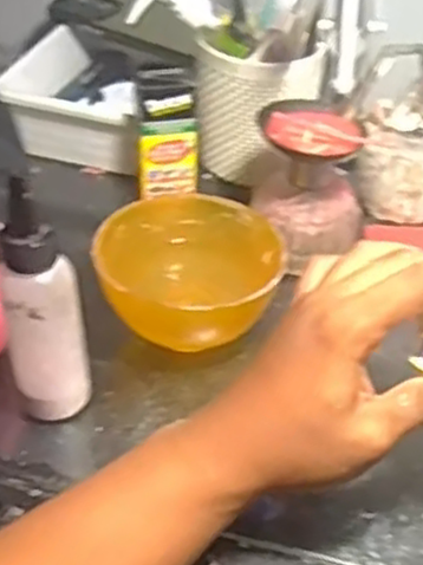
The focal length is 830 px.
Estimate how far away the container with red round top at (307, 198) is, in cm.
56.6
